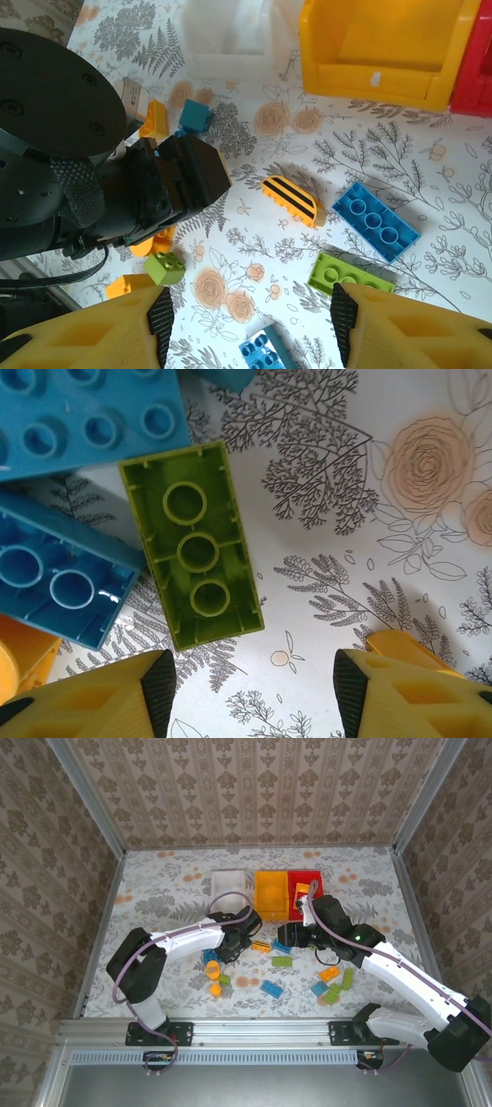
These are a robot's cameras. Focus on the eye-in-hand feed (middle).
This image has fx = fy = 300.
Quick check: fingertips to the blue brick seen at 61,576, along the approach axis, how far?
Roughly 9 mm.

In this wrist-cam shot, should you move up or down to point straight at the blue brick seen at 61,576?
Up.

Side of the blue brick seen at 61,576 with respect to the end effector: left or right?
Left.

